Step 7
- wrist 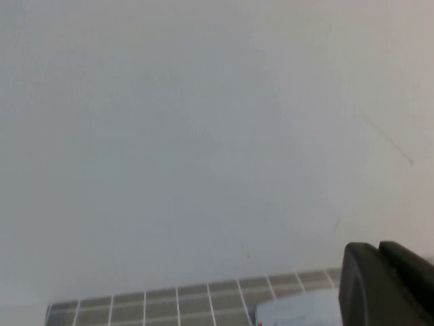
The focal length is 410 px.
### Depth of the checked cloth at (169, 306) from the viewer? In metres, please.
around 0.639 m

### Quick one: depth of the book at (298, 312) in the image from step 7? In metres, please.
around 0.612 m

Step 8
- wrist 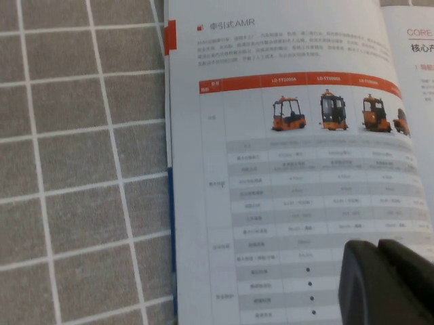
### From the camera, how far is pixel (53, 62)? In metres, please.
around 0.324 m

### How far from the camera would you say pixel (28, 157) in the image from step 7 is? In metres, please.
around 0.543 m

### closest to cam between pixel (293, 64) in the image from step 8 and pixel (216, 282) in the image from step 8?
pixel (216, 282) in the image from step 8

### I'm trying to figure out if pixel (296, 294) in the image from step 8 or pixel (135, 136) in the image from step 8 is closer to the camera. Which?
pixel (296, 294) in the image from step 8

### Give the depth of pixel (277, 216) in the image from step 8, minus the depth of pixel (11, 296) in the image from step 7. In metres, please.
-0.351 m

